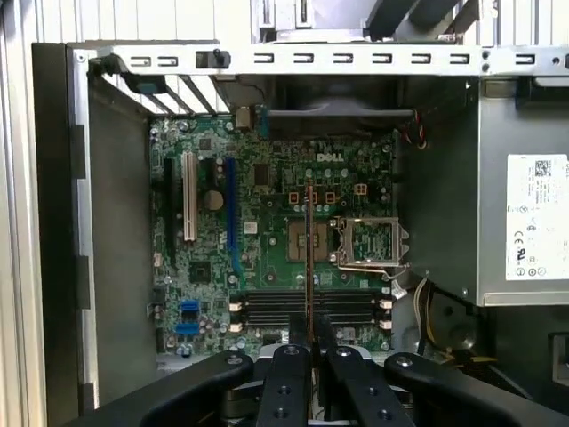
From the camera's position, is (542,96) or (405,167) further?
(405,167)

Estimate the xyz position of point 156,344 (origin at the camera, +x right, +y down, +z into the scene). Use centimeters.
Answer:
(-13.4, 13.2, 36.3)

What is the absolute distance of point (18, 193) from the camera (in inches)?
14.28

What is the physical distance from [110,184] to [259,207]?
139mm

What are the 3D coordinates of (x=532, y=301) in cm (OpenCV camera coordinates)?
(15.7, 5.3, 22.1)

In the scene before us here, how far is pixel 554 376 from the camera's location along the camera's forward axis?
0.225 m

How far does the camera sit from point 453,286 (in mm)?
248

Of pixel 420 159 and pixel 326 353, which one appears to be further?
pixel 420 159

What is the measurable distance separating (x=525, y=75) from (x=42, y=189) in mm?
284

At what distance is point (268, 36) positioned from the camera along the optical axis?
350 millimetres

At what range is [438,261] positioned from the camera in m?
0.272

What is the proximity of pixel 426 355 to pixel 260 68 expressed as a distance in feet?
1.083

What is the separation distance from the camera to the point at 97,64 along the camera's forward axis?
20.4 centimetres

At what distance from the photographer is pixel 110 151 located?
0.282 metres

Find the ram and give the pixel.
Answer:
[308, 253]

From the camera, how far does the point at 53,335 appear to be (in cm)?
20.4

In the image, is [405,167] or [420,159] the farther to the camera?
[405,167]

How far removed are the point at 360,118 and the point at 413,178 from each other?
0.124 m
